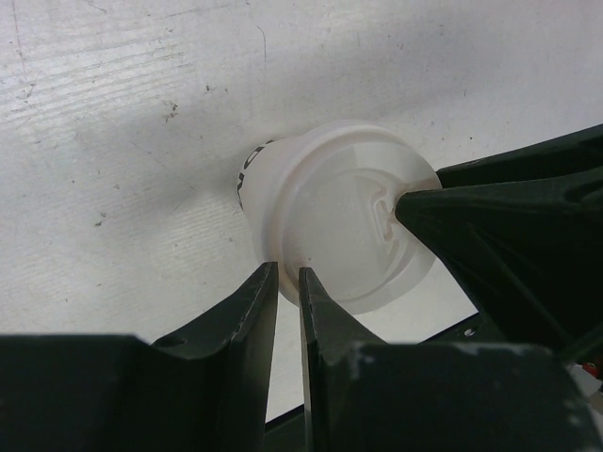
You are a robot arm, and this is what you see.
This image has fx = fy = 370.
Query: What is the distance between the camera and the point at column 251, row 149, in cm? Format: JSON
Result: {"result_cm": 24.8}
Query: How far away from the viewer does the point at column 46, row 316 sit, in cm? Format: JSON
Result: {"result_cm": 23.1}
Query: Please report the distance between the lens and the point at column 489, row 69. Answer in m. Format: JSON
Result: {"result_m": 0.301}
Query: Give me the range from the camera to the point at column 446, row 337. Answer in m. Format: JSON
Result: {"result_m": 0.380}
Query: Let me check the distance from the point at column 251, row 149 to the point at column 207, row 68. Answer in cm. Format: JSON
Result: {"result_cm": 5.6}
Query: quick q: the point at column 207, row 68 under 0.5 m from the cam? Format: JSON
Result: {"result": true}
